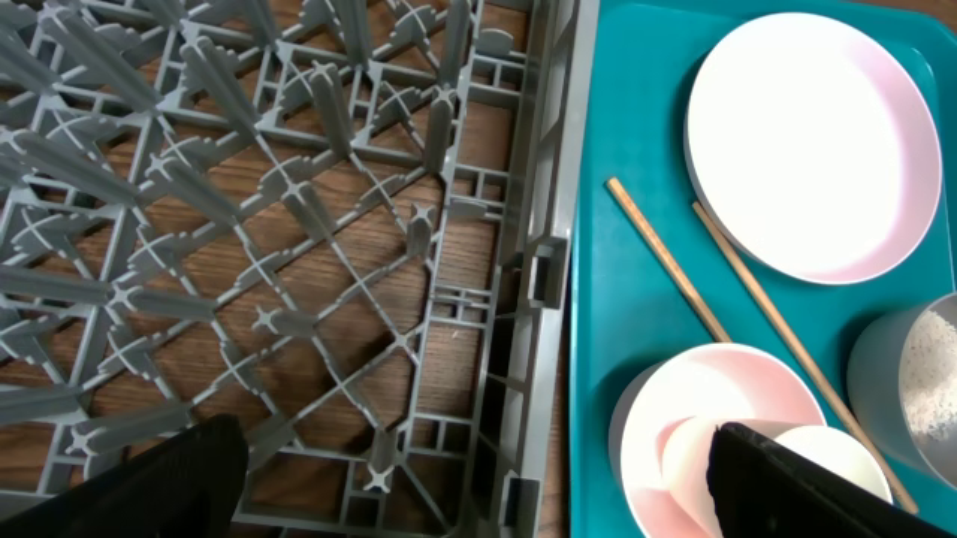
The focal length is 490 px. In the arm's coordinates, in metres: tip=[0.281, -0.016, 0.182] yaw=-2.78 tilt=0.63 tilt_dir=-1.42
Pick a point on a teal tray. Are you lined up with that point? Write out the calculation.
Teal tray: at (636, 323)
Spot straight below the gripper: (426, 379)
Error right in the picture ≈ 0.129 m
Error up in the picture ≈ 0.035 m
Picture right, in the arm's axes = (cos(yaw), sin(yaw)) = (cos(-2.78), sin(-2.78)) = (-0.935, -0.354)
Picture up, in the arm's axes = (-sin(yaw), cos(yaw)) = (0.354, -0.935)
Move = error right × picture right + error up × picture up = 0.129 × (-0.935, -0.354) + 0.035 × (0.354, -0.935) = (-0.108, -0.078) m
New position = tip + move = (0.281, -0.016) + (-0.108, -0.078) = (0.173, -0.094) m
Distance to move = √((-0.108)² + (-0.078)²) = 0.133 m
Lined up (within 0.02 m)? 0.133 ≥ 0.02, so no
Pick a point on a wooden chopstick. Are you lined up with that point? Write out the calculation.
Wooden chopstick: at (752, 284)
Spot straight below the gripper: (426, 379)
Error right in the picture ≈ 0.207 m
Error up in the picture ≈ 0.061 m
Picture right, in the arm's axes = (cos(yaw), sin(yaw)) = (cos(-2.78), sin(-2.78)) = (-0.935, -0.354)
Picture up, in the arm's axes = (-sin(yaw), cos(yaw)) = (0.354, -0.935)
Move = error right × picture right + error up × picture up = 0.207 × (-0.935, -0.354) + 0.061 × (0.354, -0.935) = (-0.172, -0.130) m
New position = tip + move = (0.281, -0.016) + (-0.172, -0.130) = (0.109, -0.146) m
Distance to move = √((-0.172)² + (-0.130)²) = 0.216 m
Lined up (within 0.02 m)? 0.216 ≥ 0.02, so no
